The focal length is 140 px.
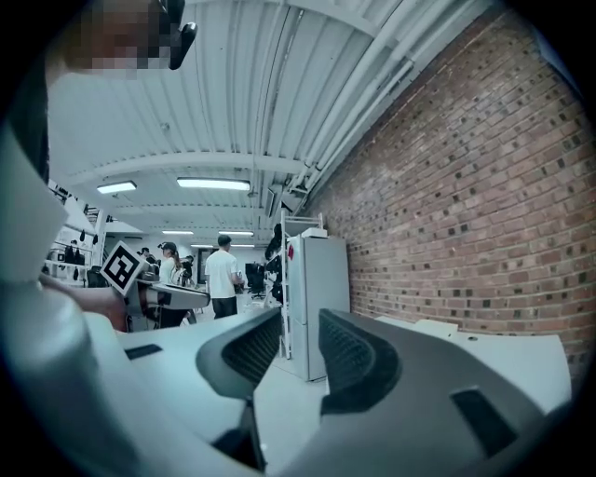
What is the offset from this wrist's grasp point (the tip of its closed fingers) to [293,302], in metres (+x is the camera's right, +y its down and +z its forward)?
(-0.045, 0.659, 1.365)

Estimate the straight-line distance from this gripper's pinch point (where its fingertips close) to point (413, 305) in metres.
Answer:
1.146

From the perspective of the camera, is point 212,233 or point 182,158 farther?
point 212,233

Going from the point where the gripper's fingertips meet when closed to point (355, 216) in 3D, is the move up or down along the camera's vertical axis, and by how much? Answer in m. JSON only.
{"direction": "up", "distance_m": 0.293}

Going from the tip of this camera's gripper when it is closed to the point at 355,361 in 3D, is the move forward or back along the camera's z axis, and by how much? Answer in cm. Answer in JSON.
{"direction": "back", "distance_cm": 4.2}

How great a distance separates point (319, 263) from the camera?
1.368 m

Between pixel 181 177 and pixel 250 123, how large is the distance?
4.680ft

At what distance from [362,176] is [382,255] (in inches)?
33.82

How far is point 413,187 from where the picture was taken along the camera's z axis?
821mm

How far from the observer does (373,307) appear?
3.712 ft

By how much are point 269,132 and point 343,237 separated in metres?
1.763

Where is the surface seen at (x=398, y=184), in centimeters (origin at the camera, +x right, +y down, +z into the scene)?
(80.6, -43.2, 95.4)

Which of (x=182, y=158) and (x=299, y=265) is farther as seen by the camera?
(x=182, y=158)

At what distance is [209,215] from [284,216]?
10.600 ft

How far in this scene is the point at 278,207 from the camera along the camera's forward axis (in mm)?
3139

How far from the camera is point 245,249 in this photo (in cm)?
455.4

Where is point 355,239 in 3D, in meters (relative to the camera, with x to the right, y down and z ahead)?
(0.623, 0.019, 1.472)

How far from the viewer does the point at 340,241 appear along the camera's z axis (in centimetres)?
150.3

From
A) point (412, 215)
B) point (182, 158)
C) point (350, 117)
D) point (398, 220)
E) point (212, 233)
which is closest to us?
point (412, 215)

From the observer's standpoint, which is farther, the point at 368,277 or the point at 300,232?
the point at 300,232

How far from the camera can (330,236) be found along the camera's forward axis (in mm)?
2015

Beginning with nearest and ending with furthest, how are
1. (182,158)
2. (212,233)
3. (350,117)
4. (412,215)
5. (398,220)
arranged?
(412,215), (398,220), (350,117), (182,158), (212,233)

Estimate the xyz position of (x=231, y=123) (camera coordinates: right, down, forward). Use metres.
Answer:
(-0.908, -1.556, 1.474)

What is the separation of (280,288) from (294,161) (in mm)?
1995

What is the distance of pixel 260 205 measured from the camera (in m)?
3.775

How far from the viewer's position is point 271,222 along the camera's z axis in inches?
168.12

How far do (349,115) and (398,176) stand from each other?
0.774 metres
